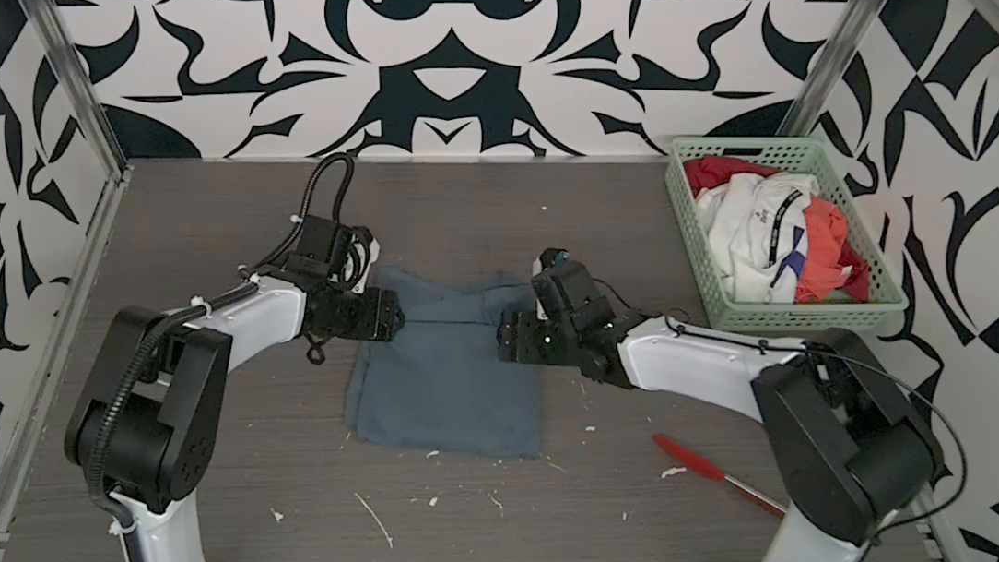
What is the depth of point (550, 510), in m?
0.856
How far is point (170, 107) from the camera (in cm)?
119.2
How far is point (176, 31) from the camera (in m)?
1.092
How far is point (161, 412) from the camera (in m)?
0.510
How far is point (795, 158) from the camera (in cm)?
118.3
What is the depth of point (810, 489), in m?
0.503
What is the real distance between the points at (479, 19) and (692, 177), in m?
0.428
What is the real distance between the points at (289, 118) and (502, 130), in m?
0.373
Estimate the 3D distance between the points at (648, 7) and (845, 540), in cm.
79.1
